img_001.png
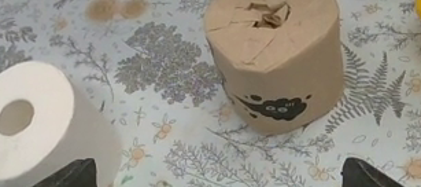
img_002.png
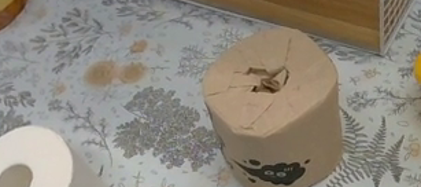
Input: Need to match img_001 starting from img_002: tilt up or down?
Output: down
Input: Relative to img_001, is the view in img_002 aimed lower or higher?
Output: higher
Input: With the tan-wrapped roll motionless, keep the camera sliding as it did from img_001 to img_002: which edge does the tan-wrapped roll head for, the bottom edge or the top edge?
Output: the bottom edge
